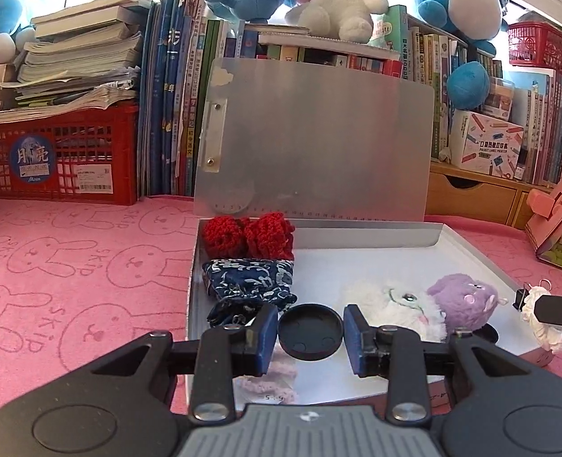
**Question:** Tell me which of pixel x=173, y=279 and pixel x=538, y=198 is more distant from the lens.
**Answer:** pixel x=538, y=198

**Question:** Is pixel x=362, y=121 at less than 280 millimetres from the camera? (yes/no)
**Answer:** no

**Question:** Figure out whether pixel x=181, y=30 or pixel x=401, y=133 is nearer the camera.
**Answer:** pixel x=181, y=30

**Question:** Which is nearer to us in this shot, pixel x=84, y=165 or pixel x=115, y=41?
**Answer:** pixel x=115, y=41

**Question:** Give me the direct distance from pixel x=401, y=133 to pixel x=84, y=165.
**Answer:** about 450 millimetres

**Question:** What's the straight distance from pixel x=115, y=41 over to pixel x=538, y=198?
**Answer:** about 658 millimetres

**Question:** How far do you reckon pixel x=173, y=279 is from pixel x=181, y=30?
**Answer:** about 317 millimetres

